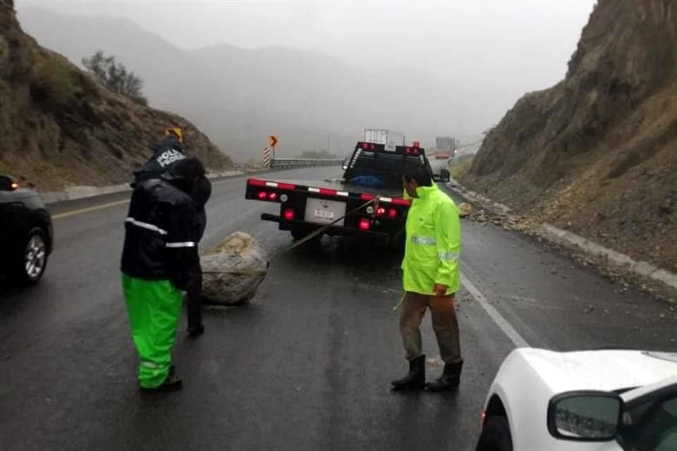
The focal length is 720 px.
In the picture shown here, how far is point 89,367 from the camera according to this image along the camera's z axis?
5500 mm

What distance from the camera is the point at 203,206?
6.81m

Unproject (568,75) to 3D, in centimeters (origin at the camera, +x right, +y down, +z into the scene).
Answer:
(957, -628, 2992)

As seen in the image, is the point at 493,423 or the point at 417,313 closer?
the point at 493,423

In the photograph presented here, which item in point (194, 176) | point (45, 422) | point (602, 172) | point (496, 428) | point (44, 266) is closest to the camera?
point (496, 428)

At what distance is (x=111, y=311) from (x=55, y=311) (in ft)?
1.72

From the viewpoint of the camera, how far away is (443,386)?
5.41m

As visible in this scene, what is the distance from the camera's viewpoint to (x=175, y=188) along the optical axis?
511cm

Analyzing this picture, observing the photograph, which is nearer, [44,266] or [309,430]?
[309,430]

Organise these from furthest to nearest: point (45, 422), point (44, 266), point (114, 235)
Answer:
point (114, 235) > point (44, 266) > point (45, 422)

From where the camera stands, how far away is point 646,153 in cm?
1700

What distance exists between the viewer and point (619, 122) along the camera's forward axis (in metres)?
21.7

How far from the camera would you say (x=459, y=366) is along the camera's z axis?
18.0ft

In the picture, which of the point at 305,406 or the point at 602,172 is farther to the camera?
the point at 602,172

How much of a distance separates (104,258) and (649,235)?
29.4 feet

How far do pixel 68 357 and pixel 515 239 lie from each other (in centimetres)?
1126

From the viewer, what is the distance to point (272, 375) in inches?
218

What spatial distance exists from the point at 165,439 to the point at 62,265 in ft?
18.9

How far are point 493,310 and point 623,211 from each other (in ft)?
23.7

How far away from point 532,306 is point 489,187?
2126 centimetres

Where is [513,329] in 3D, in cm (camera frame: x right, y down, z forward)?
(179, 107, 735)

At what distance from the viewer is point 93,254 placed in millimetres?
10242

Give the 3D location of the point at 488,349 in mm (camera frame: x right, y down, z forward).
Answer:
(1367, 1136, 6547)
